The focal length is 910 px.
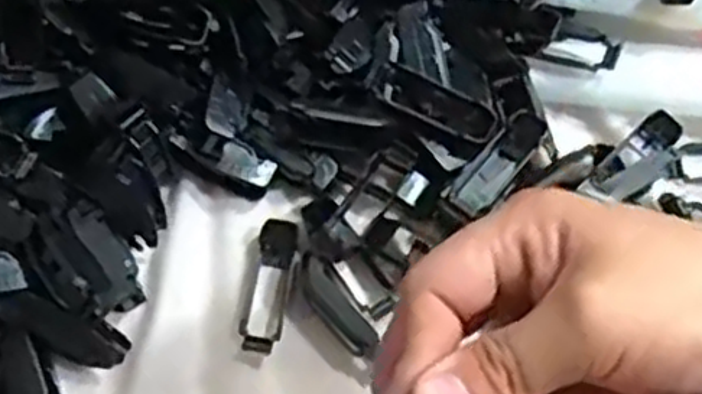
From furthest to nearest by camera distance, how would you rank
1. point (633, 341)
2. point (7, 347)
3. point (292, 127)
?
point (292, 127)
point (7, 347)
point (633, 341)

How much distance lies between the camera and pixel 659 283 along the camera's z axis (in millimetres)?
228

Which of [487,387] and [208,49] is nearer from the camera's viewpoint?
[487,387]

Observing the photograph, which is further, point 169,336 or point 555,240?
point 169,336

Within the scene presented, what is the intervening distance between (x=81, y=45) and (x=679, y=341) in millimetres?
250

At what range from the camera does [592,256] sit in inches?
9.12

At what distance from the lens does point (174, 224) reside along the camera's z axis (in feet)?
1.268

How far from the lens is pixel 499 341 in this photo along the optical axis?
23.7 cm

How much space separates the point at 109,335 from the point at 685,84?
0.886 ft

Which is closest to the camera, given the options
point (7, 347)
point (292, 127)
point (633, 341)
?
point (633, 341)

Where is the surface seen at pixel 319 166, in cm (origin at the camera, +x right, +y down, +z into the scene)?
(-1.3, -1.3, 38.5)

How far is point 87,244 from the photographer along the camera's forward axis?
366mm

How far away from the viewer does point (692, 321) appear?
0.224m

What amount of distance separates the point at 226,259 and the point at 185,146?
50mm

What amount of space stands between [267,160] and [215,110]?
32 mm

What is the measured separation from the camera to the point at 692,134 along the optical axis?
0.403 metres

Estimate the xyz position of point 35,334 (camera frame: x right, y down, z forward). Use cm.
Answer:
(-12.5, 5.4, 35.6)

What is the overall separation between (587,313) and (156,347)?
20.2 cm

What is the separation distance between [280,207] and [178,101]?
0.206 ft

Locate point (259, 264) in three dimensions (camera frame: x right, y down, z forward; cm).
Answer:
(-3.9, 2.9, 38.4)

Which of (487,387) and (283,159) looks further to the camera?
(283,159)

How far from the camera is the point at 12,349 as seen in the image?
352mm

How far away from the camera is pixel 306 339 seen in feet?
1.220
